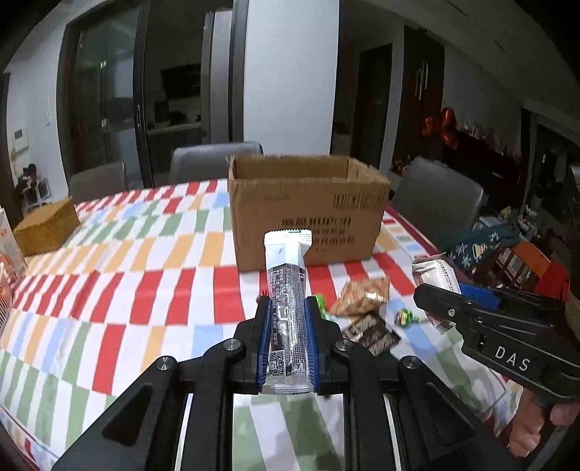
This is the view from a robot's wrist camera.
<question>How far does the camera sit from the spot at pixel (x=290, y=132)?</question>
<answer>1341 millimeters</answer>
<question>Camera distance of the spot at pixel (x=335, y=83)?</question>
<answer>1169 millimeters</answer>
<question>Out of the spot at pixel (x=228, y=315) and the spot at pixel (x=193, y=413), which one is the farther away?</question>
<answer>the spot at pixel (x=228, y=315)</answer>
